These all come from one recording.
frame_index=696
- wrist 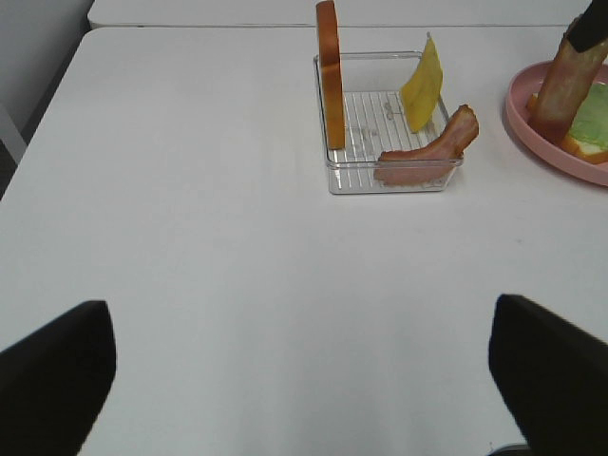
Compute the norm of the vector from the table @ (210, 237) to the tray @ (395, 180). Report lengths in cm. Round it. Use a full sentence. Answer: Measured in 3D, the distance from the table @ (210, 237) to the tray @ (395, 180) is 19 cm.
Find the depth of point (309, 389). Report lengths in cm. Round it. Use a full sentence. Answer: The z-distance from the camera to point (309, 389) is 35 cm.
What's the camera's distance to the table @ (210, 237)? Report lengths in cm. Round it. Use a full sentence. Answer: From where the picture was taken, the table @ (210, 237) is about 45 cm away.
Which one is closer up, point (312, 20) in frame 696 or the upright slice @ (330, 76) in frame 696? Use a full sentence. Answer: Of point (312, 20) in frame 696 and the upright slice @ (330, 76) in frame 696, nearest the camera position is the upright slice @ (330, 76) in frame 696.
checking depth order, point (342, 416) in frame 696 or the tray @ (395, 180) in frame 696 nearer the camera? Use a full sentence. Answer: Of the tray @ (395, 180) in frame 696 and point (342, 416) in frame 696, the one nearer the lens is point (342, 416) in frame 696.
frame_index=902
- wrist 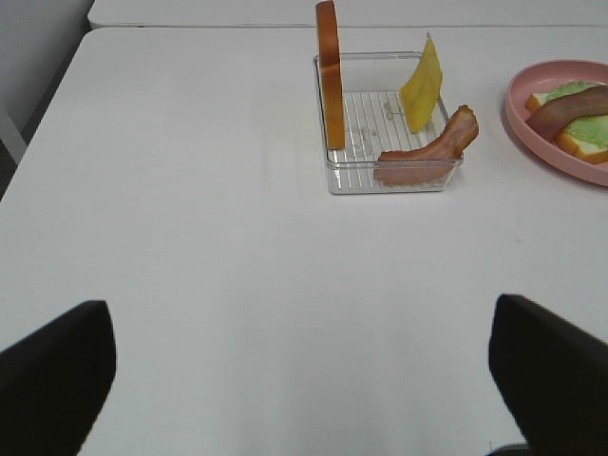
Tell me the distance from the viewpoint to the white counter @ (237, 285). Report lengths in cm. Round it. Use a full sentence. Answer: The white counter @ (237, 285) has a depth from the camera of 41 cm.
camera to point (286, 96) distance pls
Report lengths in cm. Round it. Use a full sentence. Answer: Seen from the camera, point (286, 96) lies at a depth of 59 cm.
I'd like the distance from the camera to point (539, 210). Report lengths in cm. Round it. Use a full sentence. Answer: Along the camera's viewing axis, point (539, 210) is 47 cm out.
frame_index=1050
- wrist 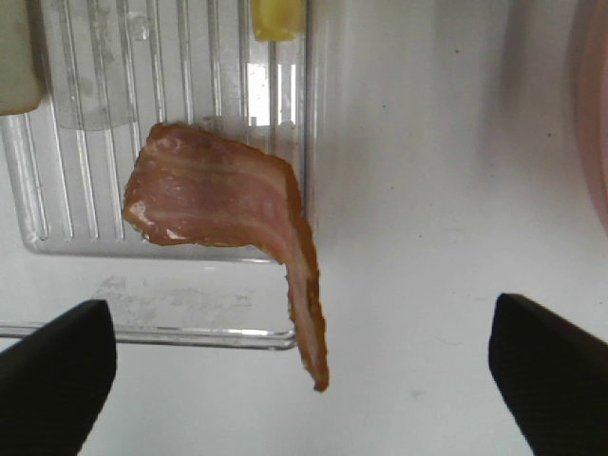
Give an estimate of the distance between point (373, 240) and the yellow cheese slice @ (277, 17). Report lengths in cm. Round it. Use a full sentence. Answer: Measured in 3D, the distance from point (373, 240) to the yellow cheese slice @ (277, 17) is 10 cm.
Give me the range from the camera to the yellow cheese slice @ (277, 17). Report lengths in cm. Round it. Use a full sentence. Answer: Measured from the camera, the yellow cheese slice @ (277, 17) is 15 cm away.
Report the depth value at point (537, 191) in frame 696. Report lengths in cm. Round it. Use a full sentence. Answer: The depth at point (537, 191) in frame 696 is 49 cm.
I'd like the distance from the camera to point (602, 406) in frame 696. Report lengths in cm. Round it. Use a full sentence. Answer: Along the camera's viewing axis, point (602, 406) in frame 696 is 8 cm out.
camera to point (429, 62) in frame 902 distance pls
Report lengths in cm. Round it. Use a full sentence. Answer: Point (429, 62) in frame 902 has a depth from the camera of 53 cm.
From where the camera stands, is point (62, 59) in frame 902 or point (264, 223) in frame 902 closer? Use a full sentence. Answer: Of point (62, 59) in frame 902 and point (264, 223) in frame 902, the lower depth value goes to point (264, 223) in frame 902.
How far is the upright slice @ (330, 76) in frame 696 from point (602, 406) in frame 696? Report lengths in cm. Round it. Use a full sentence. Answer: A straight line from the upright slice @ (330, 76) in frame 696 to point (602, 406) in frame 696 would be 41 cm long.
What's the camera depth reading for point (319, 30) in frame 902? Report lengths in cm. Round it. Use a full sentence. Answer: Looking through the camera, point (319, 30) in frame 902 is about 46 cm away.
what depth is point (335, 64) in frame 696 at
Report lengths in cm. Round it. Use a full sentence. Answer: The depth at point (335, 64) in frame 696 is 45 cm.
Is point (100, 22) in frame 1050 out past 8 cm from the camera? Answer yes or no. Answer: yes
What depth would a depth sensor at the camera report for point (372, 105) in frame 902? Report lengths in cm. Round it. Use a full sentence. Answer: Point (372, 105) in frame 902 has a depth from the camera of 58 cm.
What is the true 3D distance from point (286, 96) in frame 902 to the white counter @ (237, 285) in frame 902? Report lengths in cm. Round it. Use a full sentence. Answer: Going straight from point (286, 96) in frame 902 to the white counter @ (237, 285) in frame 902 covers 28 cm.
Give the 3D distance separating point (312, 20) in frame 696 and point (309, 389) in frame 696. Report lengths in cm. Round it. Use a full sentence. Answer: A string stretched from point (312, 20) in frame 696 to point (309, 389) in frame 696 would measure 55 cm.
